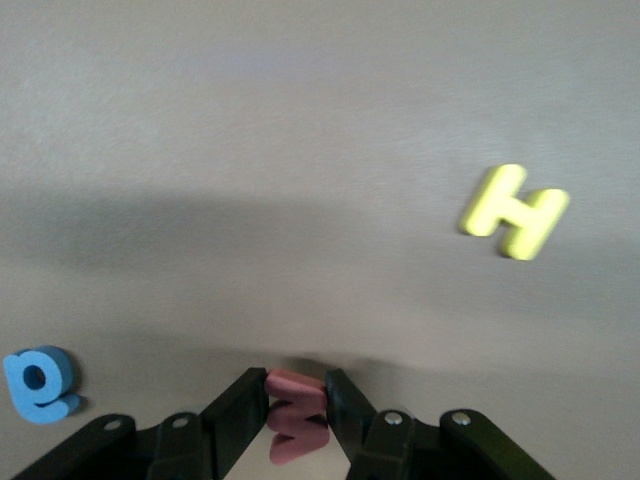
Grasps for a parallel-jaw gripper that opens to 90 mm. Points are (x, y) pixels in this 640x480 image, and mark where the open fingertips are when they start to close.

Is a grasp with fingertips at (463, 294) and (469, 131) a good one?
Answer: No

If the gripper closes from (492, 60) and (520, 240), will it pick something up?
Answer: No

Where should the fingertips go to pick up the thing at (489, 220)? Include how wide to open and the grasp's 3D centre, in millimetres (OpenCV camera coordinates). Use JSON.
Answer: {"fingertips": [[455, 179], [562, 243]], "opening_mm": 53, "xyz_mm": [78, -12, 159]}

